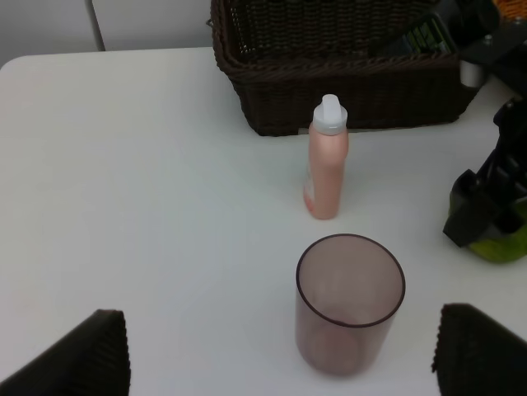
Query: how far to the pink bottle from the fingertips
Result: The gap is 0.300 m.
Query: After going 0.48 m forward, am I still short of the cup? Answer yes or no.
Result: No
Query: Can you confirm the cup lies to the right of the end effector? Answer yes or no.
Result: Yes
